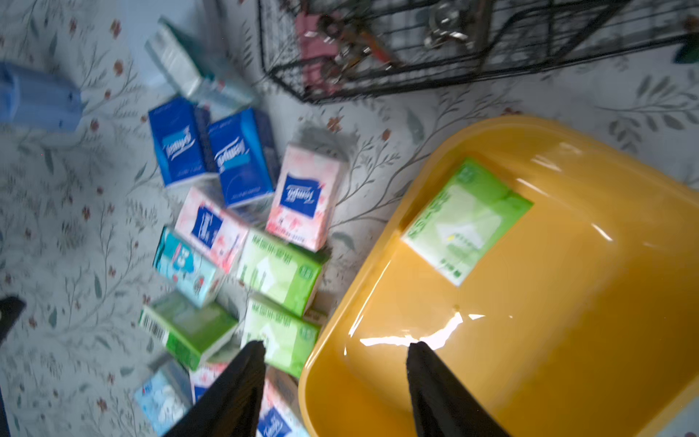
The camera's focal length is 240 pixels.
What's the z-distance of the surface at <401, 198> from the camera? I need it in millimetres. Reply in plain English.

The surface at <401, 198> is at a depth of 216 millimetres.

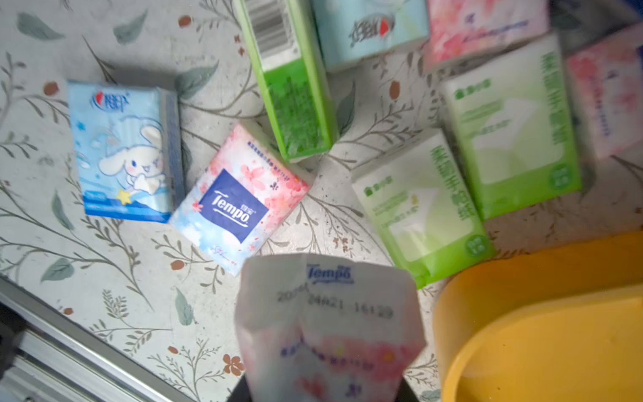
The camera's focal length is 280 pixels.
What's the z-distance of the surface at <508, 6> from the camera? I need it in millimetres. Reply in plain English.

The surface at <508, 6> is at a depth of 131 millimetres.

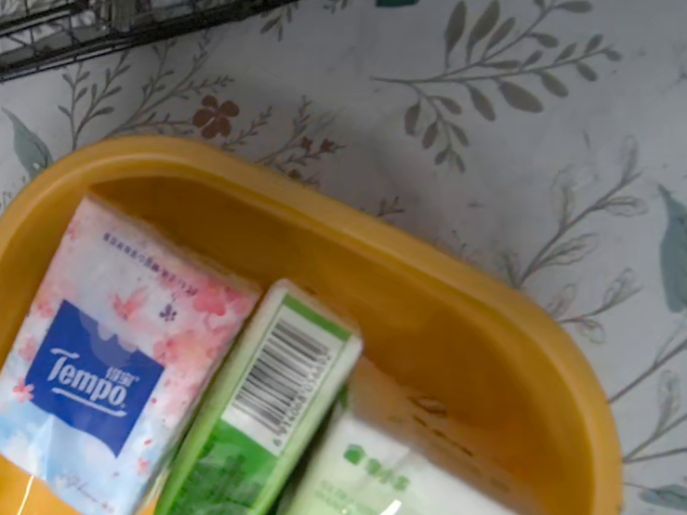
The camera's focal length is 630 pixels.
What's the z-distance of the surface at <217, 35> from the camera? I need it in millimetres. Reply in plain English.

The surface at <217, 35> is at a depth of 222 millimetres.

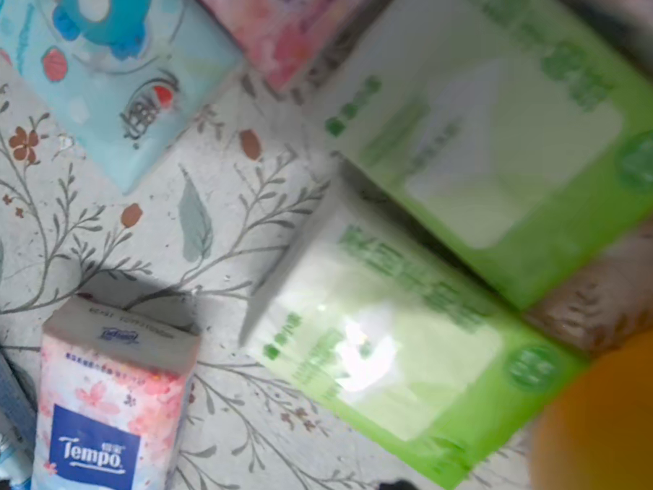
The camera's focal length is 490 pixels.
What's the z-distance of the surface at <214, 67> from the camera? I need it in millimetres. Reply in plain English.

The surface at <214, 67> is at a depth of 123 millimetres.

